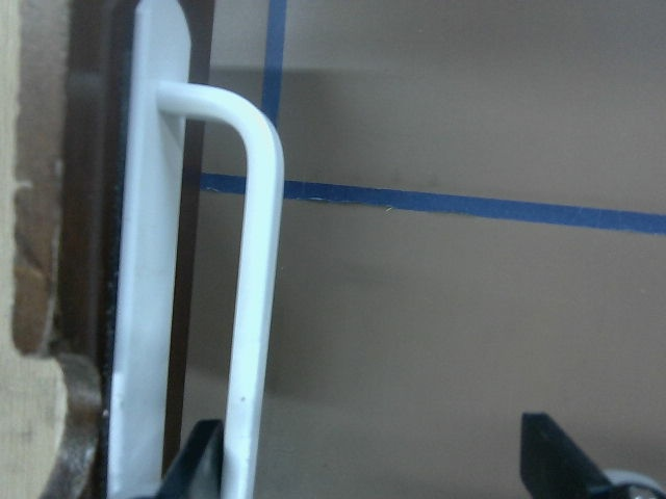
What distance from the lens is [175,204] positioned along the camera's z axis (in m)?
0.14

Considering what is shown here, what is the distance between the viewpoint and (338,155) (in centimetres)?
25.9

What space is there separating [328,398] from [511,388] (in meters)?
0.10

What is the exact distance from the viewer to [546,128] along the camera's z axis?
241 mm

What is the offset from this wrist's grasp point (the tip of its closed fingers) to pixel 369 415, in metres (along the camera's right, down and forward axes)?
(0.006, 0.035, 0.110)

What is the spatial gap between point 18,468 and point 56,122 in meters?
0.10

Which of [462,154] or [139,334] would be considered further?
[462,154]

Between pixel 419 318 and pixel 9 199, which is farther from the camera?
pixel 419 318

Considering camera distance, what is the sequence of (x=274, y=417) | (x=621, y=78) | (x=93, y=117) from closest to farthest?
(x=93, y=117) < (x=621, y=78) < (x=274, y=417)

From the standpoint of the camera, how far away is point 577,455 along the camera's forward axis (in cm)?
11.8

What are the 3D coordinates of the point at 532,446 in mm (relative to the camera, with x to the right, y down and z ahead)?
(55, 57, 137)

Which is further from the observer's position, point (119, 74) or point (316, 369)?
point (316, 369)

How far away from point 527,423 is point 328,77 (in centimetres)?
19.3

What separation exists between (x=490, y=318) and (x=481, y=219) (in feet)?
0.17

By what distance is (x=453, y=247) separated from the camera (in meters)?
0.25

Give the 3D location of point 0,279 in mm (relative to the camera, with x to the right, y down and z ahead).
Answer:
(-89, 9, 125)

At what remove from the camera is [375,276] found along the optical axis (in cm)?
26.2

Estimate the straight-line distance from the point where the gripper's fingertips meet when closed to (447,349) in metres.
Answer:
0.11

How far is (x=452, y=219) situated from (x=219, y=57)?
0.15 metres

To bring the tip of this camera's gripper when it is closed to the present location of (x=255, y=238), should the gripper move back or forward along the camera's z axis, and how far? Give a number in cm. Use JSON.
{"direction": "back", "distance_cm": 3.0}

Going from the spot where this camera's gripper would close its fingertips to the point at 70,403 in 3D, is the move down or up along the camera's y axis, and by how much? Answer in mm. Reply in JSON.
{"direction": "up", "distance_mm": 18}

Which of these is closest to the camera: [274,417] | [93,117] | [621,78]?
[93,117]

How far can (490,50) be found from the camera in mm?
242

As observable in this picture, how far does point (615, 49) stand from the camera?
23.3cm

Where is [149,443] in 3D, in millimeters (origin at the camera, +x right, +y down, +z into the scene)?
(-56, 59, 143)

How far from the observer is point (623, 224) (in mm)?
239

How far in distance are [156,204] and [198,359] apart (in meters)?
0.17
